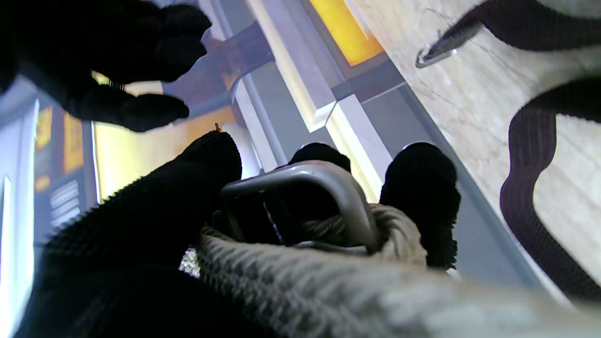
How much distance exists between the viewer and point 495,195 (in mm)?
334

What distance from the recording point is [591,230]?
0.656 feet

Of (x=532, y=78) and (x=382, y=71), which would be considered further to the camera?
(x=382, y=71)

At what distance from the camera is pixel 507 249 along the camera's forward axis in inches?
13.69

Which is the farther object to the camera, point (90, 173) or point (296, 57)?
point (90, 173)

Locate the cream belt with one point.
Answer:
(301, 282)

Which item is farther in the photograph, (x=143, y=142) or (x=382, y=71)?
(x=143, y=142)

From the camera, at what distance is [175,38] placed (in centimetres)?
16.3

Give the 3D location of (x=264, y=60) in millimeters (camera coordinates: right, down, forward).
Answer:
(-60, -236, 516)

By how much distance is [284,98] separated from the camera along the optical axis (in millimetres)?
483

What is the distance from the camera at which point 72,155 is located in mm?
605

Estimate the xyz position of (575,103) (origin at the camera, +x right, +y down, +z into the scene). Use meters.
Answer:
(0.144, -0.038, 0.128)

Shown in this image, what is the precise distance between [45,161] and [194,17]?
71.4cm

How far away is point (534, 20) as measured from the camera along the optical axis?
0.14 m

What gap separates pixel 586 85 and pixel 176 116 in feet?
0.74

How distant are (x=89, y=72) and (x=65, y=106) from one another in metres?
0.02

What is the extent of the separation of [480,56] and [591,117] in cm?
13.2

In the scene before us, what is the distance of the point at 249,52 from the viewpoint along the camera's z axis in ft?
1.74
